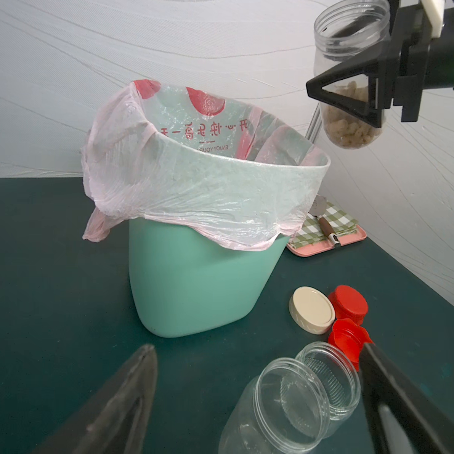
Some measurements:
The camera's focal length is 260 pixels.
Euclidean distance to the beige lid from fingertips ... 14.7 inches.
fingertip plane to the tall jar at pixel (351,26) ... 7.0 inches.
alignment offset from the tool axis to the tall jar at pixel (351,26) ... Right by 2.9 inches and up by 4.8 inches.
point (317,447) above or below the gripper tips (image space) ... Below.
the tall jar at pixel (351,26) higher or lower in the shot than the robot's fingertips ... Higher.
